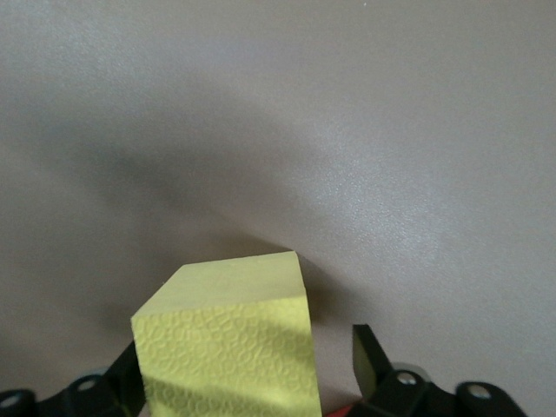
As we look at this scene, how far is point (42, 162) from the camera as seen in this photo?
16.8cm

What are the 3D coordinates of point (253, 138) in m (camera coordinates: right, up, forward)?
(-0.013, 0.035, 0.167)

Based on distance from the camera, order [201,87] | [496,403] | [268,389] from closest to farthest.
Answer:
[496,403] → [268,389] → [201,87]

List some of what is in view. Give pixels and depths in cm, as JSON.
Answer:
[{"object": "yellow cube", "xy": [227, 348], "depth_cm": 11.1}]

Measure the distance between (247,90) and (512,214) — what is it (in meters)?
0.15

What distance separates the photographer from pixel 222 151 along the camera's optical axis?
0.550ft

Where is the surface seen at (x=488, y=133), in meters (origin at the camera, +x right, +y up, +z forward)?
(0.105, 0.038, 0.167)

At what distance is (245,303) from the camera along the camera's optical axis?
0.11m

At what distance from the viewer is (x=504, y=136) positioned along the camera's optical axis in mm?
167

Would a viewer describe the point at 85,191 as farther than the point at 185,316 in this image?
Yes

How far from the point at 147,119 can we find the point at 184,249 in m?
0.07

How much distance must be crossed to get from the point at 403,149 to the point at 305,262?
0.08 metres

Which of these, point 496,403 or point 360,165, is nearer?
point 496,403

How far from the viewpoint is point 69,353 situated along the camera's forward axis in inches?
7.00

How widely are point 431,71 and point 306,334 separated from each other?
0.14m

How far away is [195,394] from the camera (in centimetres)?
11.2

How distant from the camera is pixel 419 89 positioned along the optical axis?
165 millimetres

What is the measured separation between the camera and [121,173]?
0.553ft
